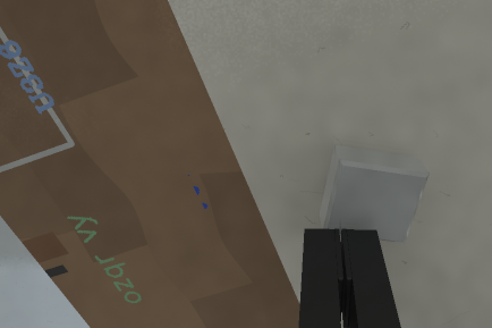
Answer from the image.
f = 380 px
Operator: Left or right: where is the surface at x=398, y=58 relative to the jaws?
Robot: right
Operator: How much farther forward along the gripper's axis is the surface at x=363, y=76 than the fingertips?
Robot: 0.7 in
